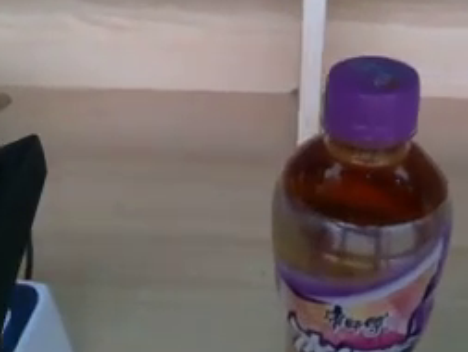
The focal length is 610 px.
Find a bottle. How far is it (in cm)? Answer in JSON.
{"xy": [361, 195], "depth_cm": 18.4}
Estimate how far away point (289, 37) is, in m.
0.612
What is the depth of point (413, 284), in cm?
20.2
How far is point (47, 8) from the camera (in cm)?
62.8
